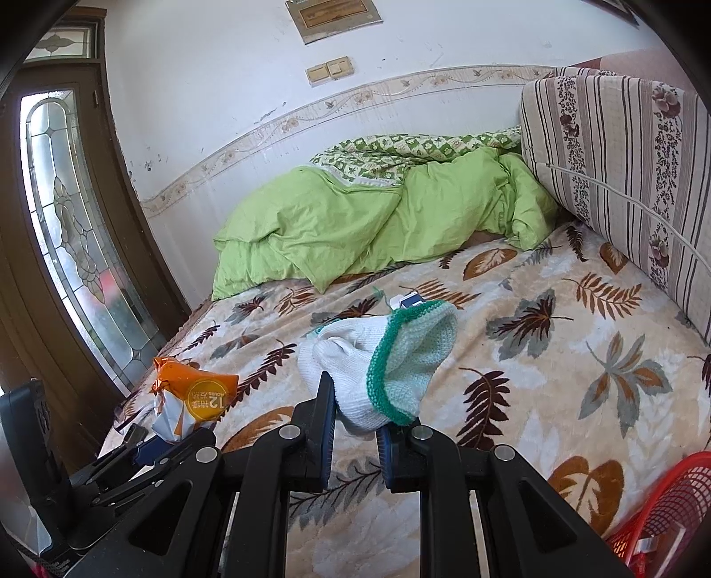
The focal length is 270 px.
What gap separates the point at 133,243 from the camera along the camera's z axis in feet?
3.029

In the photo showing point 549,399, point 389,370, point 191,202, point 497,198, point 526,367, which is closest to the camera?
point 389,370

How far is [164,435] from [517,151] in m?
0.969

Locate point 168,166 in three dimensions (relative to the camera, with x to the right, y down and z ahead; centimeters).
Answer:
(-86.4, -66.0, 94.9)

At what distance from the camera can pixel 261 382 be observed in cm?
44.3

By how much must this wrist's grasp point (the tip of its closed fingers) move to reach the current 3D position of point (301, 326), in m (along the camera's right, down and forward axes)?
(-0.106, 0.005, 0.439)

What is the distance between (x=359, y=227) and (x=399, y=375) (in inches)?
25.05

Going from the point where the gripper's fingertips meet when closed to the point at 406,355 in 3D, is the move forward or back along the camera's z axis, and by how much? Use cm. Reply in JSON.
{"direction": "back", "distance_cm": 4.7}

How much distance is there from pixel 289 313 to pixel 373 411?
0.572 meters

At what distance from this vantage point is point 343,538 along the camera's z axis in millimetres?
190

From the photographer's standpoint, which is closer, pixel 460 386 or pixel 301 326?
pixel 460 386

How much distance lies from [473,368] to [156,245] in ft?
4.485

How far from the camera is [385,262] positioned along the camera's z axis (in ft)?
2.338

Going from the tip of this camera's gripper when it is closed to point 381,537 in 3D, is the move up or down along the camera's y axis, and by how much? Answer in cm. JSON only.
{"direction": "down", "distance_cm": 17.5}

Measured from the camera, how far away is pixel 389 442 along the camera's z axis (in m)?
0.074

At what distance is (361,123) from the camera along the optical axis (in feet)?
2.755

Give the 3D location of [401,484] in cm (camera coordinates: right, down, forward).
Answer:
(1.4, 4.8, 6.2)

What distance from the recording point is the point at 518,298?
0.407 meters

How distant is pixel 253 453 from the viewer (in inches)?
2.50

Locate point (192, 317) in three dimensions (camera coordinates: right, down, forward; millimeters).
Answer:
(-576, 38, 869)

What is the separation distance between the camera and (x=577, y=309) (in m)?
0.329

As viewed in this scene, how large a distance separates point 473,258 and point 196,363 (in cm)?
69.7

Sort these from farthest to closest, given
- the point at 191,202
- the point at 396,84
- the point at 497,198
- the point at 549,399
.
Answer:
the point at 191,202, the point at 396,84, the point at 497,198, the point at 549,399

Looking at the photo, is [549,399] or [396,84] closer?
[549,399]

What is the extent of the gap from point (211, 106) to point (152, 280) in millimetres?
827

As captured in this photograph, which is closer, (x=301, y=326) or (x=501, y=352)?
(x=501, y=352)

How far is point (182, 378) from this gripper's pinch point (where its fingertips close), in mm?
125
